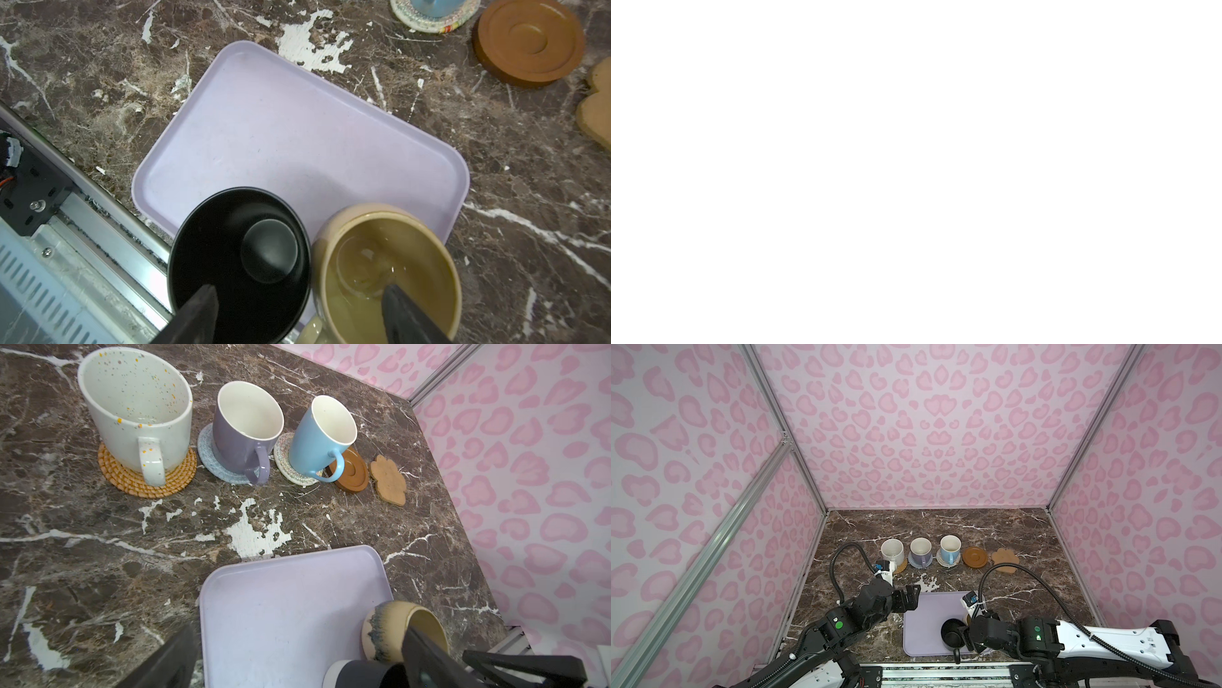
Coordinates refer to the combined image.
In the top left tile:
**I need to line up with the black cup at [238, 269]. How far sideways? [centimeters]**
5.3cm left

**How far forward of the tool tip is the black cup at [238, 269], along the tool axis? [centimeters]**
9.0cm

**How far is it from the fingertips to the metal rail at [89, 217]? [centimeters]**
28.7cm

